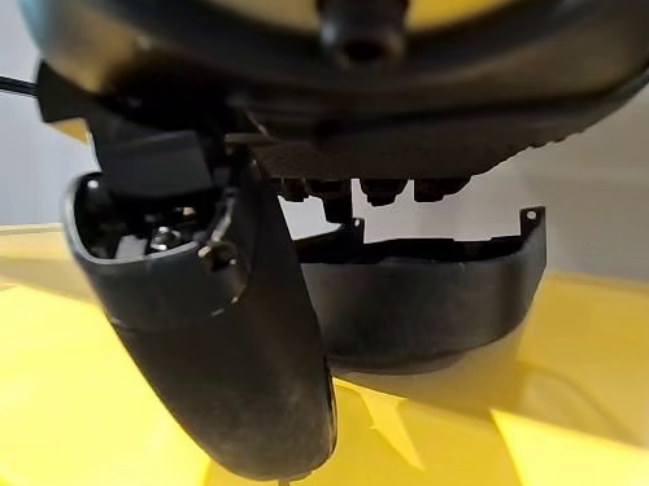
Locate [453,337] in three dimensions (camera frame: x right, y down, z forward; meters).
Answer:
(0.044, 0.032, 0.126)

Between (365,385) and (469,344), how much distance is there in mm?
50

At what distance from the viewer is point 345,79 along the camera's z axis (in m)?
0.053

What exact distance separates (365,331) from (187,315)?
82 mm

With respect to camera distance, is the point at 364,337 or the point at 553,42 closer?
the point at 553,42

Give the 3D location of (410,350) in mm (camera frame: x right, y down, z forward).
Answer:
(29, 36, 126)

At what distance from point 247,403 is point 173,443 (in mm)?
87

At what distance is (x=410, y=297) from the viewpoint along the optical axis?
125 mm

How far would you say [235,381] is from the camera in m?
0.060

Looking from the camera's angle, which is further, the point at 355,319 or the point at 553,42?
the point at 355,319

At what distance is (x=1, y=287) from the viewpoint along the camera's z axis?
272 mm

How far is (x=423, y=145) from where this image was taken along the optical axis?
0.218 ft

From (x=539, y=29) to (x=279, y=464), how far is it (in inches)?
3.09

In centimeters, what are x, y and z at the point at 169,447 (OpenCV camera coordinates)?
(-5.1, 6.7, 12.7)

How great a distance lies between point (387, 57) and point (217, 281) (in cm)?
3.6

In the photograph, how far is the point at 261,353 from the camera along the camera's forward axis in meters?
0.060

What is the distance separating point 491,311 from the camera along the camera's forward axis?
0.425ft

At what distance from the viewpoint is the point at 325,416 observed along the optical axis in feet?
0.241

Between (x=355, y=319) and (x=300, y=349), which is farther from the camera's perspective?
(x=355, y=319)

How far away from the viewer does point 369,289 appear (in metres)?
0.125
